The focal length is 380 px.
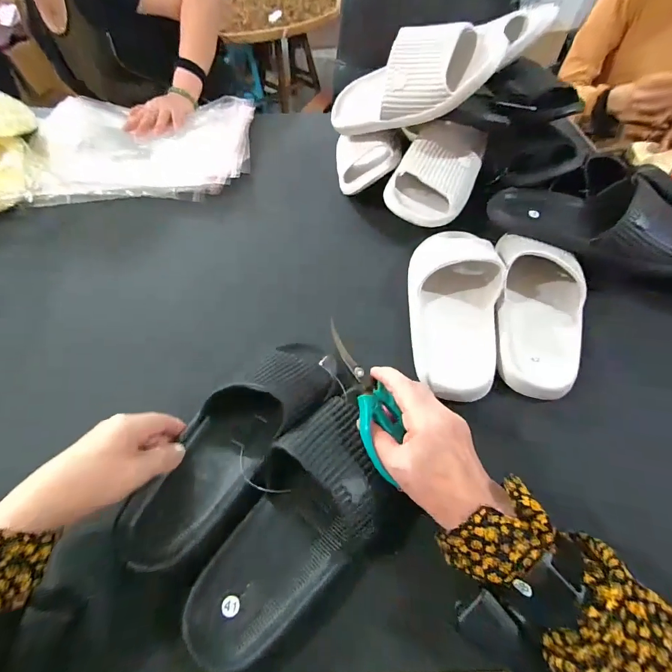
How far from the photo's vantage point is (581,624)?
9.82 inches

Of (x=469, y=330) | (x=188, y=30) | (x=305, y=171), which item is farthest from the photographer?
(x=188, y=30)

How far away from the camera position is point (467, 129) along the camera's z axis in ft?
2.01

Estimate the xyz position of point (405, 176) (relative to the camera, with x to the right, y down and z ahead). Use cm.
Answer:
(10.1, -23.1, 54.9)

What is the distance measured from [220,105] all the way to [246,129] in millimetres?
98

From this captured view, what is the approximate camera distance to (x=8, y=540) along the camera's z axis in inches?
9.66

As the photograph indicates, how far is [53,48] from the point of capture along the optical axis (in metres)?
0.96

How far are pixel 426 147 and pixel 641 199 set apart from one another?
282 millimetres

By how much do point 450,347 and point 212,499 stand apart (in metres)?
0.30

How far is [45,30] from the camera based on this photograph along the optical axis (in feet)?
3.04

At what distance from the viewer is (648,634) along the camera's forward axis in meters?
0.24

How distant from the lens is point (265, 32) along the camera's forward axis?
2.18 m

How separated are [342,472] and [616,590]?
0.643 feet

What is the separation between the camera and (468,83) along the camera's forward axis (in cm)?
44.6

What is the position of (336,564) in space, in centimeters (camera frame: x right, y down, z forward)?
(0.1, 18.5, 30.5)

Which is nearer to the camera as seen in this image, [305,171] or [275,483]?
[275,483]

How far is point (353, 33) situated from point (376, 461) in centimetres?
142.1

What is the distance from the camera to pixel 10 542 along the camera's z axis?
24.6 cm

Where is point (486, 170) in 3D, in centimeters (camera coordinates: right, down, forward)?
(25.6, -28.3, 64.3)

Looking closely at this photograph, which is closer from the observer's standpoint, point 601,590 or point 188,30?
point 601,590

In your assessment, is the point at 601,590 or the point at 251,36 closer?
the point at 601,590

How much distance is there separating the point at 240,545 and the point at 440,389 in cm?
24.4

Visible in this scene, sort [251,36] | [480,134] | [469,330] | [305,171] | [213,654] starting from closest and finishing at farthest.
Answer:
1. [213,654]
2. [469,330]
3. [480,134]
4. [305,171]
5. [251,36]
